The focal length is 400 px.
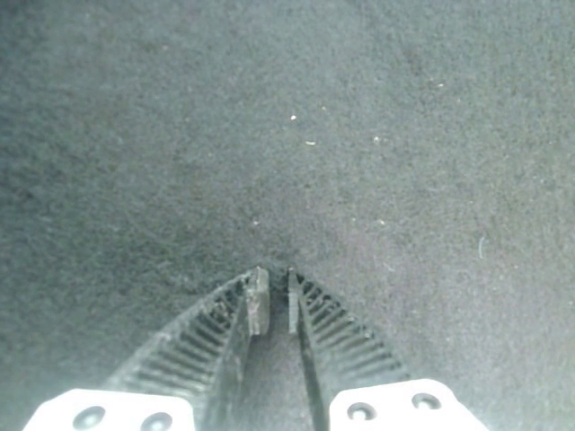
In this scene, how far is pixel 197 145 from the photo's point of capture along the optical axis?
0.454 feet

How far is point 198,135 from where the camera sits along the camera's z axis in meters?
0.138

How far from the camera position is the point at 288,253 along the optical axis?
0.475 ft

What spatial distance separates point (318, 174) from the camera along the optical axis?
14.6 cm
